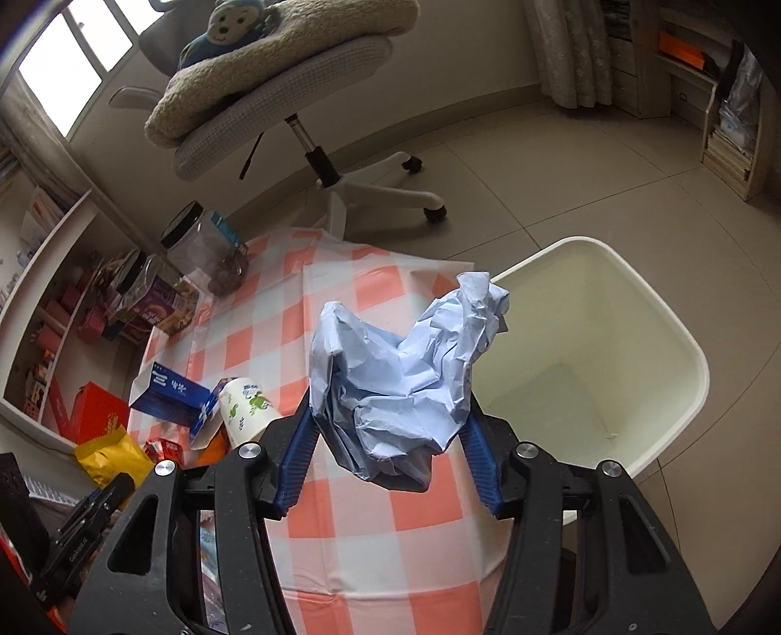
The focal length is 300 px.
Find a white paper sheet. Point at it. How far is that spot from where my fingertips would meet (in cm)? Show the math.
Where the fingertips would meet: at (393, 402), depth ≈ 12.9 cm
White paper sheet: at (389, 397), depth ≈ 9.5 cm
Ahead = object depth − fingertip depth = 9.5 − 12.9 = -3.4 cm
Right of the fingertips ≈ -0.2 cm
Down from the fingertips ≈ -1.1 cm
Total distance = √(ahead² + right² + down²) = √((-3.4)² + (-0.2)² + (-1.1)²) = 3.6 cm
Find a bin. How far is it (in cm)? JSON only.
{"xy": [595, 373], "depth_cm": 36.0}
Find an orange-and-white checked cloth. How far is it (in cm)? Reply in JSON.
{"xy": [367, 559], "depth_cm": 18.8}
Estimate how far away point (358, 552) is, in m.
0.193
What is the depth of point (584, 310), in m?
0.324
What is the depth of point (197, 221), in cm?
38.5
